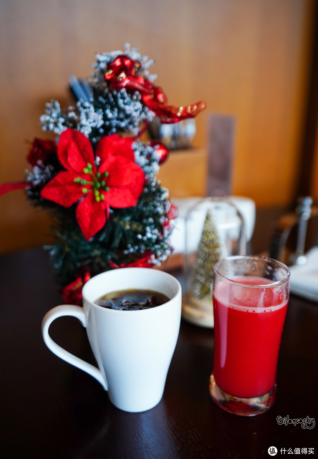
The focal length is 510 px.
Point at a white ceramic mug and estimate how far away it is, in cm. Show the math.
Pixel: (126, 336)
Edges: (119, 269), (133, 411)
Apparent size = √((133 − 119)² + (411 − 269)²) = 143 px
Physical size ≈ 11.6 cm
Depth = focal length × physical size / apparent size = 510 × 11.6 / 143 = 41.4 cm
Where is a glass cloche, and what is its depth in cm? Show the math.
Pixel: (206, 251)
Edges: (193, 322), (221, 197)
Apparent size = √((221 − 193)² + (322 − 197)²) = 128 px
Physical size ≈ 14.3 cm
Depth = focal length × physical size / apparent size = 510 × 14.3 / 128 = 57.0 cm
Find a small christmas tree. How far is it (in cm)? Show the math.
Pixel: (205, 260)
Edges: (200, 299), (210, 210)
Apparent size = √((210 − 200)² + (299 − 210)²) = 90 px
Physical size ≈ 9.8 cm
Depth = focal length × physical size / apparent size = 510 × 9.8 / 90 = 55.5 cm
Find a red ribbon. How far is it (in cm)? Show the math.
Pixel: (147, 90)
Edges: (108, 64), (192, 117)
Apparent size = √((192 − 108)² + (117 − 64)²) = 99 px
Physical size ≈ 9.5 cm
Depth = focal length × physical size / apparent size = 510 × 9.5 / 99 = 48.9 cm
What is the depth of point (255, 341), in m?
0.429
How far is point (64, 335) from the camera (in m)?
0.534
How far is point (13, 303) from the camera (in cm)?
60.2
